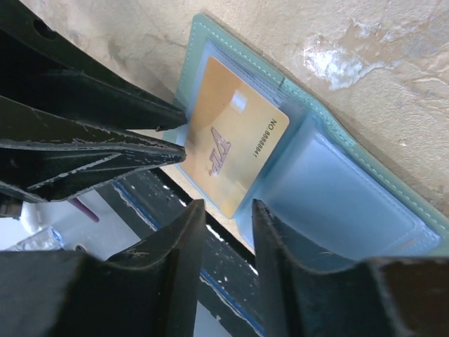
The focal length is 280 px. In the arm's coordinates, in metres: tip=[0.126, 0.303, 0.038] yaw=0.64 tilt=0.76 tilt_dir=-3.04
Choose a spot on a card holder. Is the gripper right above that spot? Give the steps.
Card holder: pixel (345, 205)
Spot straight below the gripper: (246, 192)
Error right in the picture: about 0.054 m
Error up in the picture: about 0.014 m, after correcting for the viewing angle (in raw pixels, the point is below the landing spot)
Picture right, in the arm's axes = (cos(yaw), sin(yaw)) = (cos(0.64), sin(0.64)) = (0.802, 0.597)
Picture up, in the arm's axes = (-sin(yaw), cos(yaw)) = (-0.597, 0.802)
Move = error right * picture right + error up * picture up = 0.054 * (0.802, 0.597) + 0.014 * (-0.597, 0.802) = (0.035, 0.043) m
New position = tip + move = (0.126, 0.303) + (0.035, 0.043) = (0.161, 0.346) m
Length of the move = sqrt(0.035^2 + 0.043^2) = 0.055 m
Lined up (within 0.02 m)? 0.055 >= 0.02, so no
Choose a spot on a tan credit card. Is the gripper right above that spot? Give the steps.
Tan credit card: pixel (236, 128)
Spot straight below the gripper: (246, 192)
Error right in the picture: about -0.008 m
Error up in the picture: about 0.038 m
Picture right, in the arm's axes = (cos(yaw), sin(yaw)) = (cos(0.64), sin(0.64)) = (0.802, 0.597)
Picture up, in the arm's axes = (-sin(yaw), cos(yaw)) = (-0.597, 0.802)
Move = error right * picture right + error up * picture up = -0.008 * (0.802, 0.597) + 0.038 * (-0.597, 0.802) = (-0.029, 0.026) m
New position = tip + move = (0.126, 0.303) + (-0.029, 0.026) = (0.097, 0.329) m
Length of the move = sqrt((-0.029)^2 + 0.026^2) = 0.039 m
Lined up (within 0.02 m)? 0.039 >= 0.02, so no
